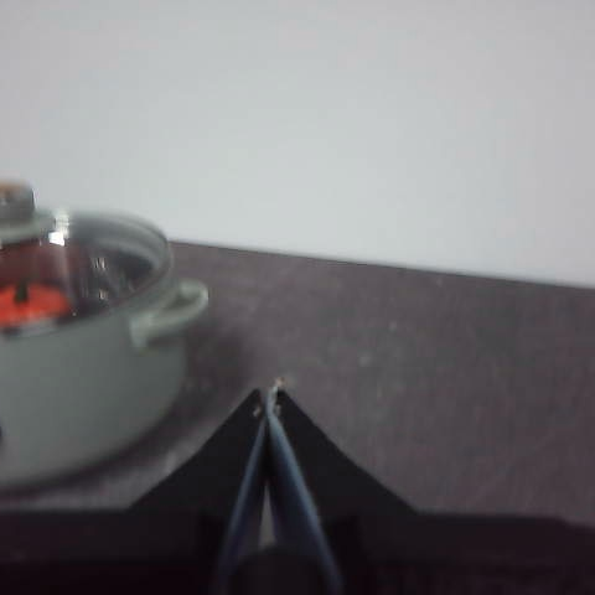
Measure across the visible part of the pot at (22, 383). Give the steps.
Physical size ~ 20.8 cm
Edge pixels: (34, 196), (34, 485)
Size in the image = 485 - 196 = 289 px
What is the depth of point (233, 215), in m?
0.86
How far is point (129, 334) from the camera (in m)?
0.38
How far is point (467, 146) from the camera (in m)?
0.72
